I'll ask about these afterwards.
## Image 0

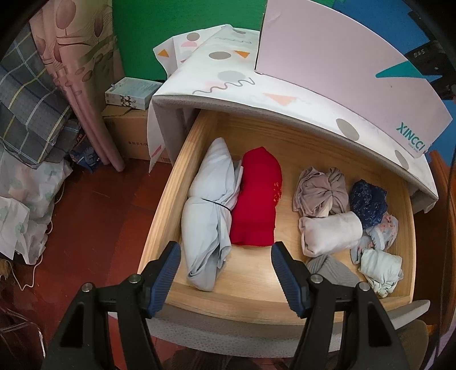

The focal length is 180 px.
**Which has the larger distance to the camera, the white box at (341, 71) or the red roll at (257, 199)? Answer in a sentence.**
Of the white box at (341, 71) and the red roll at (257, 199), the one sitting further away is the red roll.

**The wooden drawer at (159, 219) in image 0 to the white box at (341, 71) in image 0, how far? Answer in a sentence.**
Measured in 3D, the distance from the wooden drawer at (159, 219) in image 0 to the white box at (341, 71) in image 0 is 24.1 cm.

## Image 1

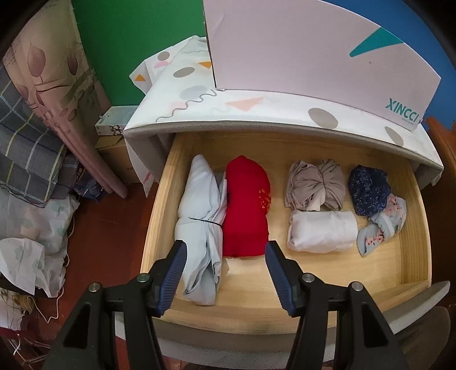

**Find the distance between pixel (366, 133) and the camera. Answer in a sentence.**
The distance between the lens and pixel (366, 133) is 12.4 cm.

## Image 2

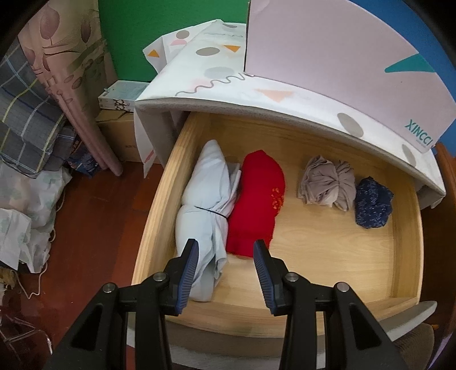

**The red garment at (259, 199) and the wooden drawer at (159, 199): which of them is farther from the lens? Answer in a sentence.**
Depth comparison of the red garment at (259, 199) and the wooden drawer at (159, 199): the farther is the red garment.

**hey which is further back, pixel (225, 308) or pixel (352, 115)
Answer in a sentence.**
Between pixel (225, 308) and pixel (352, 115), the greater distance from the camera belongs to pixel (225, 308).

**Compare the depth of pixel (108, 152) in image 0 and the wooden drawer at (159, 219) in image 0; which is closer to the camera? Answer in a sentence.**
Of pixel (108, 152) in image 0 and the wooden drawer at (159, 219) in image 0, the one in front from the camera's view is the wooden drawer at (159, 219) in image 0.

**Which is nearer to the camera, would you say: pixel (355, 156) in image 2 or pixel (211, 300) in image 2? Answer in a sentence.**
Of pixel (355, 156) in image 2 and pixel (211, 300) in image 2, nearest the camera position is pixel (211, 300) in image 2.

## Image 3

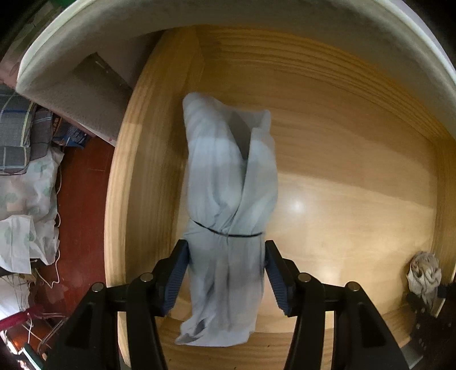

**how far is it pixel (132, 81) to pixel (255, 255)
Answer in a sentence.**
The vector from pixel (132, 81) to pixel (255, 255) has a length of 12.8 cm.

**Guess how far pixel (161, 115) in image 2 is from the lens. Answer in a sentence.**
The estimated depth of pixel (161, 115) in image 2 from the camera is 15.5 cm.

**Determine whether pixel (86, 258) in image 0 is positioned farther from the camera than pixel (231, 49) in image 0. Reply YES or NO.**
YES

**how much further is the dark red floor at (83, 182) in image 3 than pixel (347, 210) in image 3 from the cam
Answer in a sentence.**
The depth offset of the dark red floor at (83, 182) in image 3 relative to pixel (347, 210) in image 3 is 36.0 cm.

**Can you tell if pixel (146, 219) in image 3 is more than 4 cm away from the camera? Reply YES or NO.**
YES

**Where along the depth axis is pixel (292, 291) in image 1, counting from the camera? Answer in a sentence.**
The range from the camera to pixel (292, 291) in image 1 is 6.7 cm.

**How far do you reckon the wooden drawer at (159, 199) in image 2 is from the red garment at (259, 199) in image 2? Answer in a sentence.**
Between the wooden drawer at (159, 199) in image 2 and the red garment at (259, 199) in image 2, the distance is 10.0 cm.

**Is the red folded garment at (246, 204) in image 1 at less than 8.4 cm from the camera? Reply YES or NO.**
NO

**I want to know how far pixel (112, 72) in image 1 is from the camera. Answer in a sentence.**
As far as I can tell, pixel (112, 72) in image 1 is 38.4 cm from the camera.

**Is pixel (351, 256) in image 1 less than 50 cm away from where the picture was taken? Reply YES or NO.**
YES

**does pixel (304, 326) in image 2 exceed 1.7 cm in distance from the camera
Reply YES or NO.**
YES

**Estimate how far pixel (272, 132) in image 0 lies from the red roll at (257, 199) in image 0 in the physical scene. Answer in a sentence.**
The distance of the red roll at (257, 199) in image 0 from pixel (272, 132) in image 0 is about 15.7 cm.

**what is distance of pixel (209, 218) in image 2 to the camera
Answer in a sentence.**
Pixel (209, 218) in image 2 sits 17.5 cm from the camera.

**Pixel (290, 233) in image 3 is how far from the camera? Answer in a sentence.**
Measured from the camera, pixel (290, 233) in image 3 is 13.1 cm away.

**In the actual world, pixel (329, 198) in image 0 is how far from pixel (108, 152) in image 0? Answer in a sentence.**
The real-world distance between pixel (329, 198) in image 0 and pixel (108, 152) in image 0 is approximately 60.4 cm.

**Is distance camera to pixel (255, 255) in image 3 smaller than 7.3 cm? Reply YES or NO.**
NO

